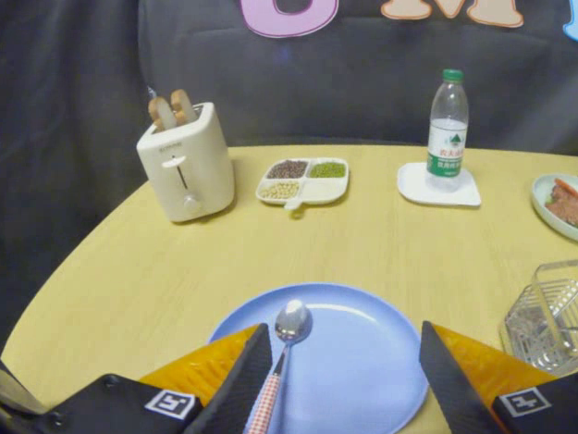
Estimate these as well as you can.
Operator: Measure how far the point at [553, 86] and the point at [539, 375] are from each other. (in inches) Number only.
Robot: 31.2
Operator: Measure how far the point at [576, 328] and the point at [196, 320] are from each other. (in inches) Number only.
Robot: 17.5
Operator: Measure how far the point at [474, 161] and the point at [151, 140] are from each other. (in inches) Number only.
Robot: 24.6
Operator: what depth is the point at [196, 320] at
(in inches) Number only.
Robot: 13.3
